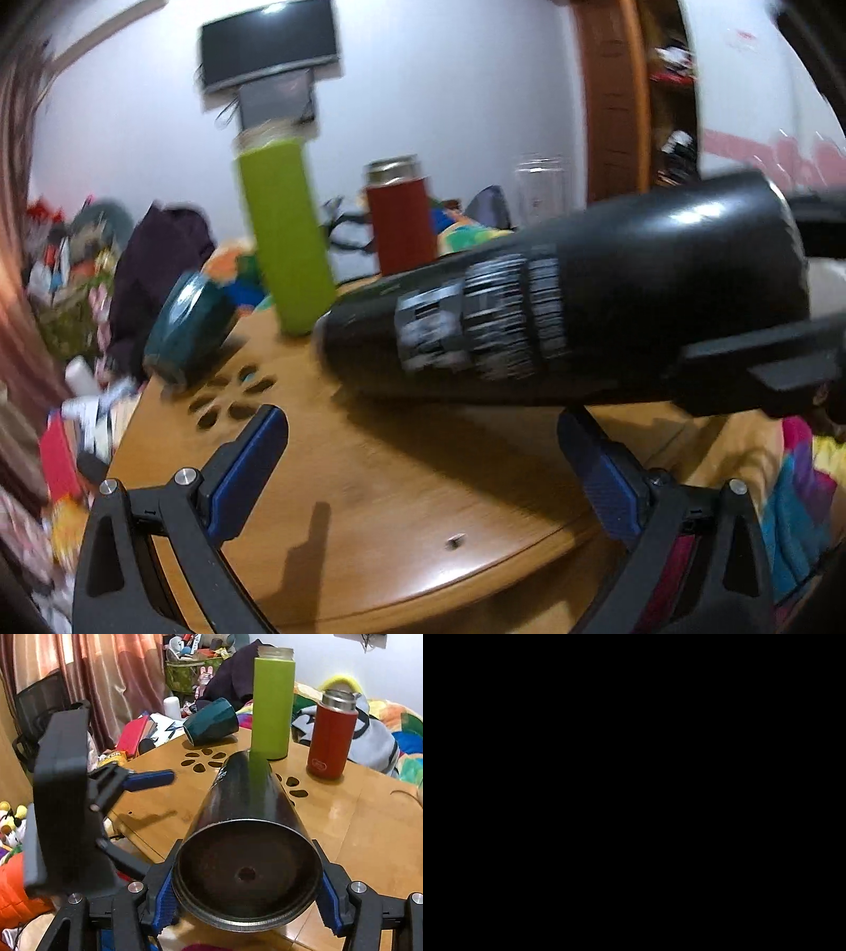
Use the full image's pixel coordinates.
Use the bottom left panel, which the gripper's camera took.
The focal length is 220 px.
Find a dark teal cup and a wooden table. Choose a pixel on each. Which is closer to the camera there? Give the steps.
Dark teal cup: at (211, 725), depth ≈ 36.7 cm
Wooden table: at (373, 823), depth ≈ 23.9 cm
Comparison: 23.9 < 36.7
Closer to the camera: wooden table
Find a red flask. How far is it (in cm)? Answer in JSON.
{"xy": [333, 739], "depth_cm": 27.5}
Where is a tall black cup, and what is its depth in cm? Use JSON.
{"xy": [246, 838], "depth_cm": 9.4}
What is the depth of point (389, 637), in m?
1.02
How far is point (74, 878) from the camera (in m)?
0.09
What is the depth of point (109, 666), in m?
1.33
